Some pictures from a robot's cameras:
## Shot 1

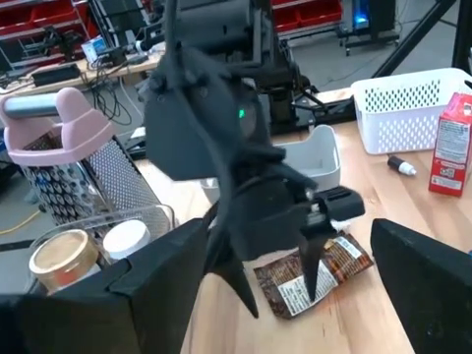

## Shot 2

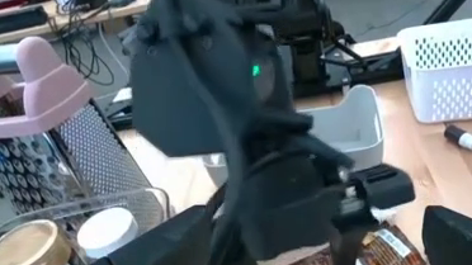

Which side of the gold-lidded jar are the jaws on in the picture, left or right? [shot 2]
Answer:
right
